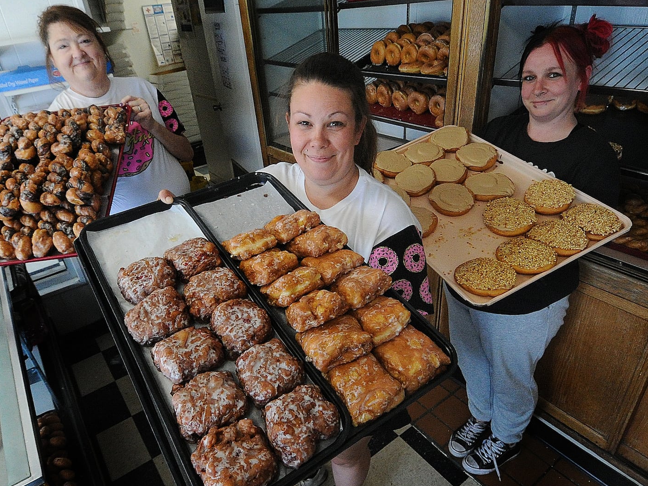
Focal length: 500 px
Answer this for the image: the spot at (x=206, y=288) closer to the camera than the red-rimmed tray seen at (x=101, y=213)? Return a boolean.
True

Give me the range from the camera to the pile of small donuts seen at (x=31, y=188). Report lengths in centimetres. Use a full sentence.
In this image, the depth of the pile of small donuts seen at (x=31, y=188) is roughly 93.6 centimetres.

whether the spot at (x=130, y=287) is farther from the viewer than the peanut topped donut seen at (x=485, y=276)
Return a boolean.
False

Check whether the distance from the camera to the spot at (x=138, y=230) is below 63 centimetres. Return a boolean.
False

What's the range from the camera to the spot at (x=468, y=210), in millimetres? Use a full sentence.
The depth of the spot at (x=468, y=210) is 1044 millimetres.

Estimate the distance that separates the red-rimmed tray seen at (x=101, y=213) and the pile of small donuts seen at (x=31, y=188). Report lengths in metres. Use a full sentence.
Between the red-rimmed tray seen at (x=101, y=213) and the pile of small donuts seen at (x=31, y=188), the distance is 0.134 metres.

